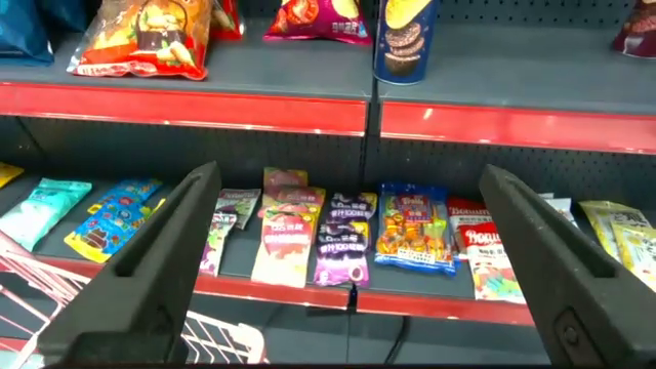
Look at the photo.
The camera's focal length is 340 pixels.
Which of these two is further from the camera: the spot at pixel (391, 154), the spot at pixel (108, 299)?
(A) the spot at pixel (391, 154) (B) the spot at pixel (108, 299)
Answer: (A)
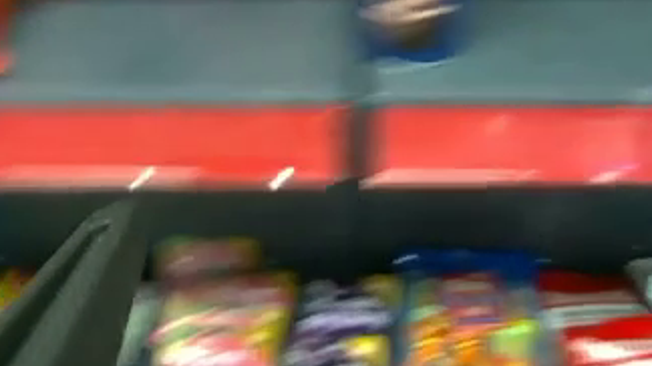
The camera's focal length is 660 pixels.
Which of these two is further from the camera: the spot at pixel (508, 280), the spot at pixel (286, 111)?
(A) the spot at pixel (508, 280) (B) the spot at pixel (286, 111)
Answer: (A)
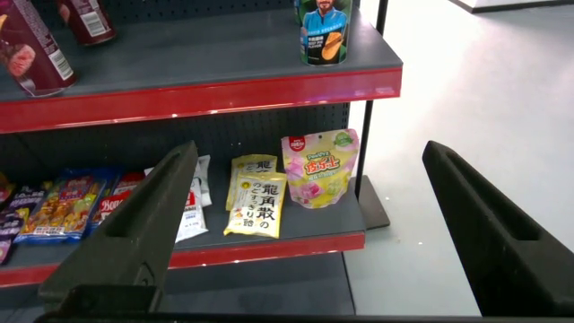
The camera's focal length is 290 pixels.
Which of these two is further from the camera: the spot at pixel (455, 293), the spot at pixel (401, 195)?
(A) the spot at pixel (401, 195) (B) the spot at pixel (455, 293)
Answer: (A)
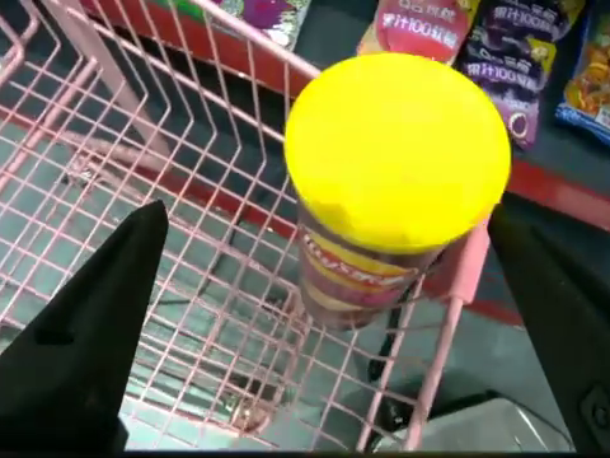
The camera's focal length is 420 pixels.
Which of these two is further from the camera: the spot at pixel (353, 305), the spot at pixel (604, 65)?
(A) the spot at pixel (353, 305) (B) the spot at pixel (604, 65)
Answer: (B)
